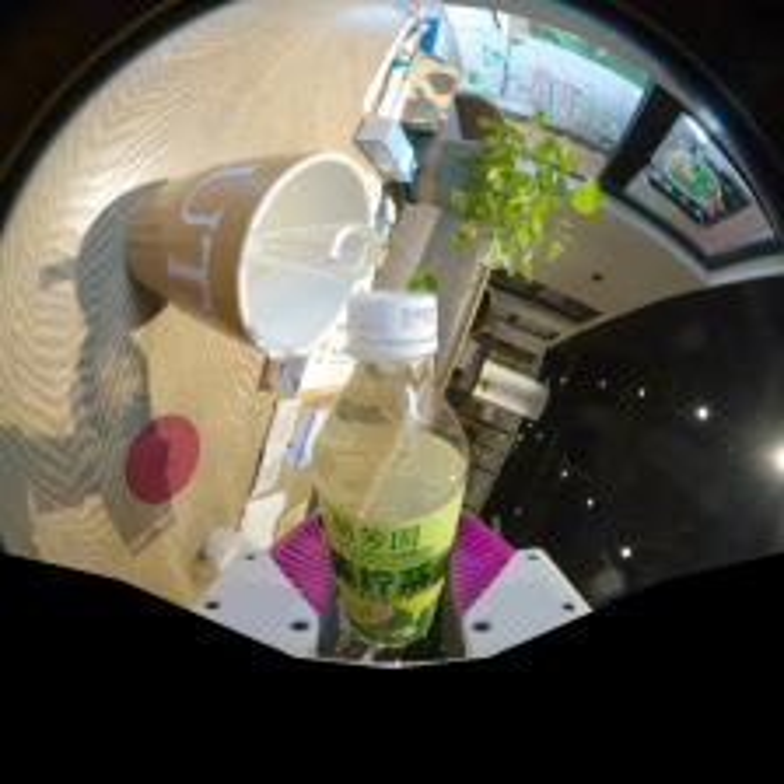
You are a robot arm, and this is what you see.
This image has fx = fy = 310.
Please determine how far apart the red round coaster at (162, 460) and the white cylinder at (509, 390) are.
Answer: 5297 millimetres.
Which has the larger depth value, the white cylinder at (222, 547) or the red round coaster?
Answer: The white cylinder.
